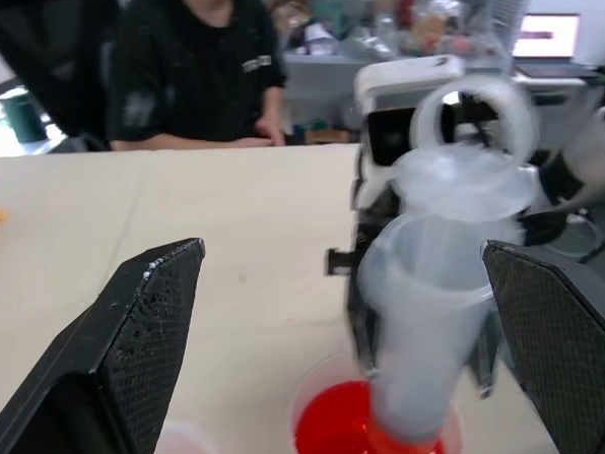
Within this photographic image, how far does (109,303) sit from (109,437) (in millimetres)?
20

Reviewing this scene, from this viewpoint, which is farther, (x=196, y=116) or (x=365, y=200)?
(x=196, y=116)

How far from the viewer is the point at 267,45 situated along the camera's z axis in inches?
37.32

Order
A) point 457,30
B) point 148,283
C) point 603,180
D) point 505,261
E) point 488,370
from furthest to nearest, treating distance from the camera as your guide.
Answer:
point 457,30
point 603,180
point 488,370
point 505,261
point 148,283

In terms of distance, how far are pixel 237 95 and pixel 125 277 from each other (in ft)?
3.016

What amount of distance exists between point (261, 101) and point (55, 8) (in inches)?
19.37

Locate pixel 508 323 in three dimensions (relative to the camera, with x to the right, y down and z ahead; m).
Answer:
(0.047, 0.022, 0.091)

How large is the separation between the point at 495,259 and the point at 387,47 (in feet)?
4.871

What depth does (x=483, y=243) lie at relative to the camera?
0.106 m

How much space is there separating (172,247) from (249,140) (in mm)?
856

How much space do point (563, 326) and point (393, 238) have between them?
0.244 ft

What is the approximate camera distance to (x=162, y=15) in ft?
2.677

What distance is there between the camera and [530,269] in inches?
3.23

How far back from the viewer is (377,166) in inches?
7.95

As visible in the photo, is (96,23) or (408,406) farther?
(96,23)

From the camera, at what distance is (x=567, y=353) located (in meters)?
0.070

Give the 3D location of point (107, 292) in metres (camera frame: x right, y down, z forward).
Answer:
(-0.034, 0.011, 0.069)

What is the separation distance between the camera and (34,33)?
864 mm

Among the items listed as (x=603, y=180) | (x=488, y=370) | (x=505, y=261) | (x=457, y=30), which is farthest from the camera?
(x=457, y=30)

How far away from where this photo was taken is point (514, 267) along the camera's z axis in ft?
0.289

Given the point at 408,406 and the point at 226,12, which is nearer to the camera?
the point at 408,406

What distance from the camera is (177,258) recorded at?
3.29 inches

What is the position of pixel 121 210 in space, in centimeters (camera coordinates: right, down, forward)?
(-23.7, -2.1, 52.1)
